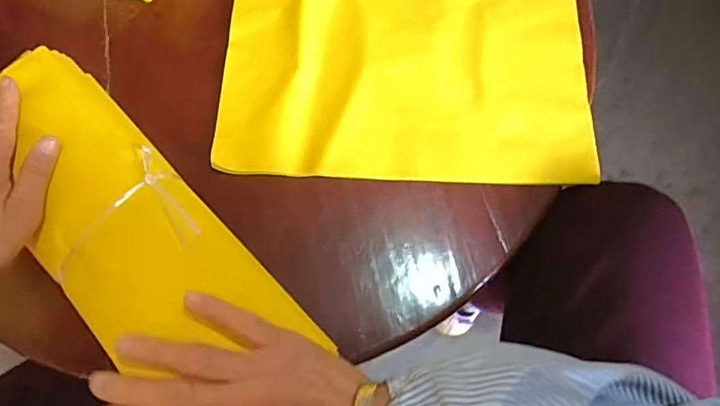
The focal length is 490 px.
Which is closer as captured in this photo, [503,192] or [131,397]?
[131,397]

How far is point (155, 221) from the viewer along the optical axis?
35.9cm

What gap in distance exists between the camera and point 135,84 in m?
0.468

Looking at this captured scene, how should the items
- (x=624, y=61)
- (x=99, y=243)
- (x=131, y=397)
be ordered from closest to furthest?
(x=131, y=397) → (x=99, y=243) → (x=624, y=61)

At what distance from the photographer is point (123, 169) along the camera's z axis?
1.254 feet

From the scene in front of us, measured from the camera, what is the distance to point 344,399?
0.303 m

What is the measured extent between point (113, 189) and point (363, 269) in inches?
8.46

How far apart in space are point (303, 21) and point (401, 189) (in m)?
0.201

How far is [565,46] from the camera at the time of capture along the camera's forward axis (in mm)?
487

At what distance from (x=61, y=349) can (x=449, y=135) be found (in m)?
0.389

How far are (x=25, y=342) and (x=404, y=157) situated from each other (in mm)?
364

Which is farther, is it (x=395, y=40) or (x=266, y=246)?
(x=395, y=40)

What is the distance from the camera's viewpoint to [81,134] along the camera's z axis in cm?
38.2

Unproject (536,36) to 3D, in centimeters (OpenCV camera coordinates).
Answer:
(17.5, -16.6, 49.0)

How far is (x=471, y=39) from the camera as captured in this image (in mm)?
490

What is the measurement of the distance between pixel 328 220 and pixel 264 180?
0.226ft

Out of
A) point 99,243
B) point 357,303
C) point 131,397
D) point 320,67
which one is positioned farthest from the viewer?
point 320,67

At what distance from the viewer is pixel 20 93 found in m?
0.386

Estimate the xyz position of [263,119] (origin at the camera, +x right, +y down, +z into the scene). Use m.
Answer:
(-0.092, -0.079, 0.456)

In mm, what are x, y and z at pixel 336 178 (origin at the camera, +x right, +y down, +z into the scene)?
(-22, -23, 445)

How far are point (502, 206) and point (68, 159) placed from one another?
0.370m

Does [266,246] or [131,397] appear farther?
[266,246]

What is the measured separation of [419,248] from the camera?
434mm
